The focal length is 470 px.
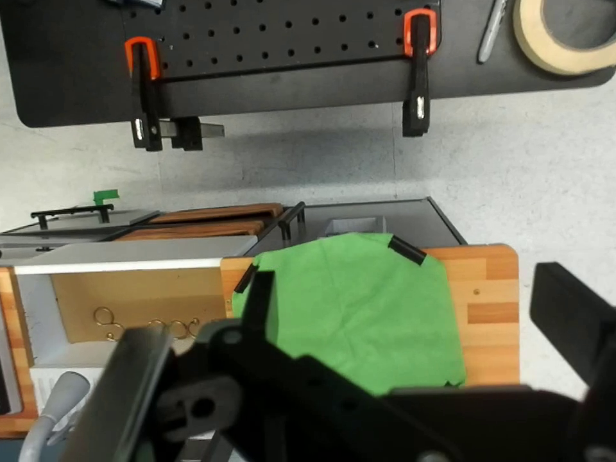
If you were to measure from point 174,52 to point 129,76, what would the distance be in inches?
2.27

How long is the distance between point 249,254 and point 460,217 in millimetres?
672

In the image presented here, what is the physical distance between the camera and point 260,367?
97mm

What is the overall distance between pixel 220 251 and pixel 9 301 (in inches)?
12.46

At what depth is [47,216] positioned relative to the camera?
3.920ft

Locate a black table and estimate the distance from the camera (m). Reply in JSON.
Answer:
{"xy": [280, 89], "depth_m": 0.494}

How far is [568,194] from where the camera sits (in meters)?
1.117

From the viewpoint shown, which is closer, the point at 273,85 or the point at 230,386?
the point at 230,386

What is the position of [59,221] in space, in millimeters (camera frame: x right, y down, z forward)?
(-585, -24, 1146)

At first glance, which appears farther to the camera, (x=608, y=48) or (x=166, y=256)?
(x=166, y=256)

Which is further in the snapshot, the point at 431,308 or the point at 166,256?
the point at 166,256

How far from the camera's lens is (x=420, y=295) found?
619 millimetres

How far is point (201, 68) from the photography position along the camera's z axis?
1.616 feet

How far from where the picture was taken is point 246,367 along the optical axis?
98 mm

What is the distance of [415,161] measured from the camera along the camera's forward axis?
1145mm

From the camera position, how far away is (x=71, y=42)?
0.519 metres

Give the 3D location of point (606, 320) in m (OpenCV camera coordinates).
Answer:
(0.072, 0.022, 0.110)

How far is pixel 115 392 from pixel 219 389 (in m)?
0.021
